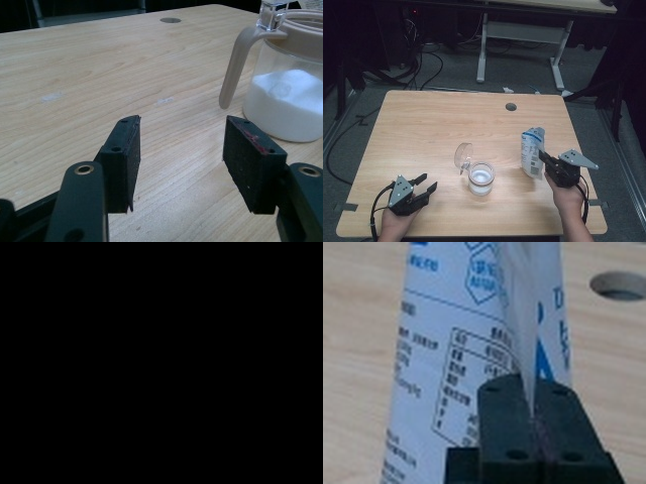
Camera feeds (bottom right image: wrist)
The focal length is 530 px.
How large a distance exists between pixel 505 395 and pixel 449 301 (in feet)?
0.098

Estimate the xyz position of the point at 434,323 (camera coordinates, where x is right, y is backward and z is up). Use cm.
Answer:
(-1.2, -12.8, 0.9)

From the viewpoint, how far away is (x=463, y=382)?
0.127 m

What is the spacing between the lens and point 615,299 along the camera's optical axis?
0.402 m

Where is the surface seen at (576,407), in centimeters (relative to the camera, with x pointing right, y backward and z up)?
(1.7, -9.8, -0.8)

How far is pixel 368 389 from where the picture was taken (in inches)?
12.73

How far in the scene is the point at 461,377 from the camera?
12.7 cm

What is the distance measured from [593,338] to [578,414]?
27.3cm

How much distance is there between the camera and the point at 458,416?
129mm

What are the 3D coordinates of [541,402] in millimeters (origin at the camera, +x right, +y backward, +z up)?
(11, -102, -8)

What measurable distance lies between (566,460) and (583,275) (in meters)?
0.370

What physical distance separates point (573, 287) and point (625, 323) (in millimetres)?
62

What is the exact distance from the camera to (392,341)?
365 mm

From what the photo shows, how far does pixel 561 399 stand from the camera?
103 millimetres

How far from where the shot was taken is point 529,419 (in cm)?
9.5

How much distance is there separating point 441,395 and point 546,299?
3.7cm

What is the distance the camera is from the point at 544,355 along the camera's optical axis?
0.119 metres

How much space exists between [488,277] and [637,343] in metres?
0.260
